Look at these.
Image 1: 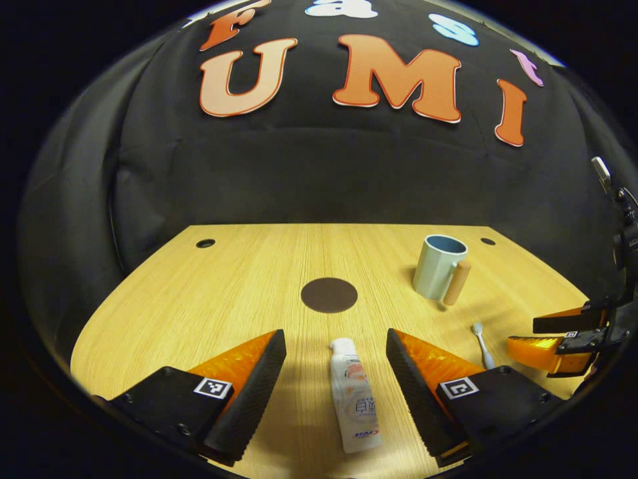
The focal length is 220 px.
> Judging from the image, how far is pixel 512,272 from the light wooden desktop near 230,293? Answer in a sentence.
The 3D distance between pixel 512,272 and the light wooden desktop near 230,293 comes to 663 millimeters.
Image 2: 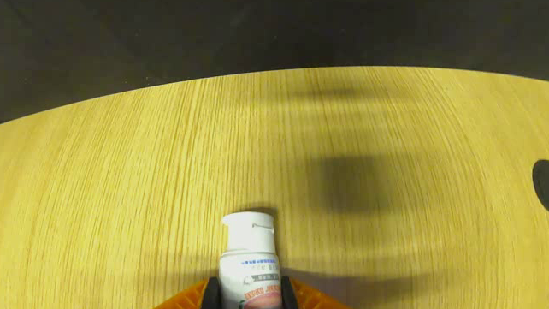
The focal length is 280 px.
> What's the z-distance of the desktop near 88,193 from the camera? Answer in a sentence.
The desktop near 88,193 lies at roughly 196 millimeters from the camera.
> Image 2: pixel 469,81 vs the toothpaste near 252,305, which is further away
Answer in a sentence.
Between pixel 469,81 and the toothpaste near 252,305, the more distant from the lens is pixel 469,81.
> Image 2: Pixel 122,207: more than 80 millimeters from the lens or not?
yes
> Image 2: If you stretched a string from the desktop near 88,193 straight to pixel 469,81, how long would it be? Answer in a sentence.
Measured in 3D, the distance from the desktop near 88,193 to pixel 469,81 is 387 millimeters.
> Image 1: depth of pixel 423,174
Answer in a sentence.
The picture puts pixel 423,174 at a depth of 575 millimeters.
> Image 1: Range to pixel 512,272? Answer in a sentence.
The camera sees pixel 512,272 at a depth of 375 millimeters.
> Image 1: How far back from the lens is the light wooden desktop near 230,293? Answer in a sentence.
From where the picture was taken, the light wooden desktop near 230,293 is about 347 millimeters away.
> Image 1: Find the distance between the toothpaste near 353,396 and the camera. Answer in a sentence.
The estimated depth of the toothpaste near 353,396 from the camera is 147 millimeters.
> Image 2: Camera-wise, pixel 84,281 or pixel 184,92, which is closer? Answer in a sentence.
Of pixel 184,92 and pixel 84,281, the one nearer the lens is pixel 84,281.
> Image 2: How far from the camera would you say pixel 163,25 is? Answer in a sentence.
Pixel 163,25 is at a depth of 167 millimeters.
